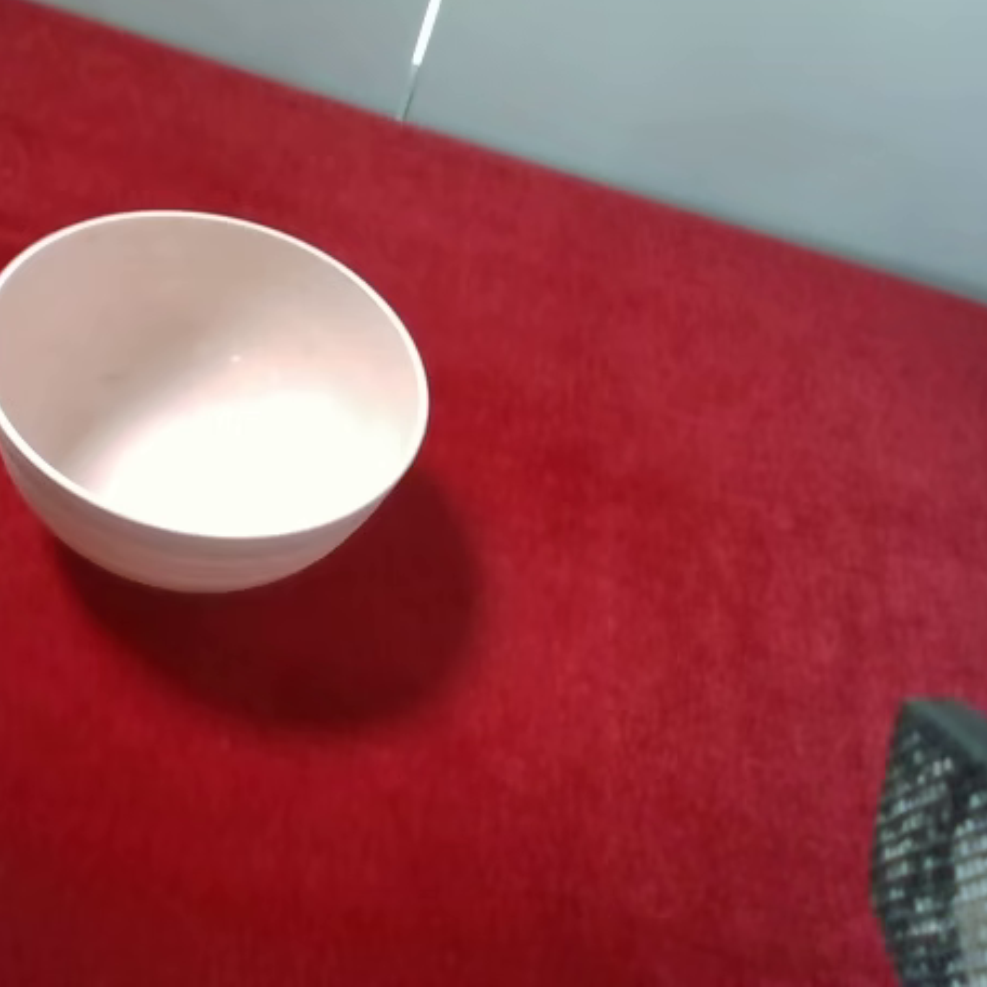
Q1. How far must the end effector move forward until its tips are level with the pale pink bowl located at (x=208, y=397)? A rough figure will do.
A1. 373 millimeters

Q2. Is the pale pink bowl sitting left or right of the fingertips?
A2. left

